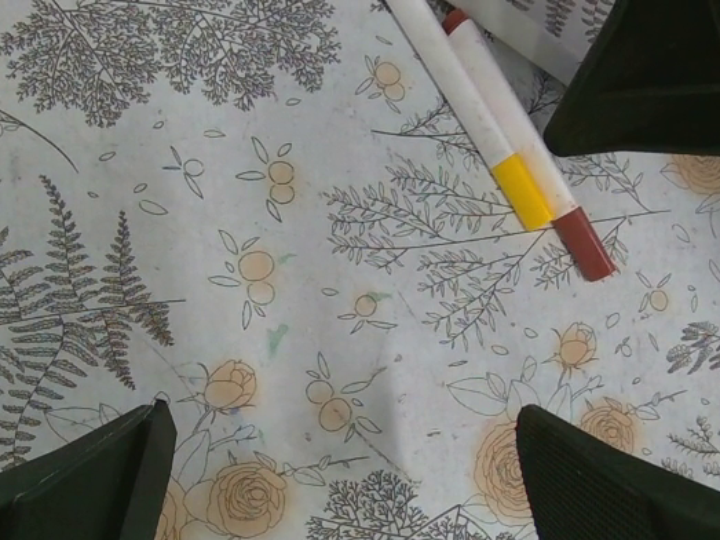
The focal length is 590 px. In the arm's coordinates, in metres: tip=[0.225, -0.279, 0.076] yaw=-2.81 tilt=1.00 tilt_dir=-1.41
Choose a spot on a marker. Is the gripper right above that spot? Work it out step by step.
Marker: at (426, 44)
Where the gripper would land: (294, 408)
Error right in the picture ≈ 0.050 m
Error up in the picture ≈ 0.146 m
Picture right, in the arm's axes = (cos(yaw), sin(yaw)) = (cos(-2.81), sin(-2.81)) = (-0.946, -0.326)
Picture up, in the arm's axes = (-sin(yaw), cos(yaw)) = (0.326, -0.946)
Move = error right × picture right + error up × picture up = 0.050 × (-0.946, -0.326) + 0.146 × (0.326, -0.946) = (0.000, -0.154) m
Goal = tip + move = (0.225, -0.279) + (0.000, -0.154) = (0.225, -0.433) m
Length of the move = √(0.000² + (-0.154)²) = 0.154 m
Lined up (within 0.02 m)? 0.154 ≥ 0.02, so no
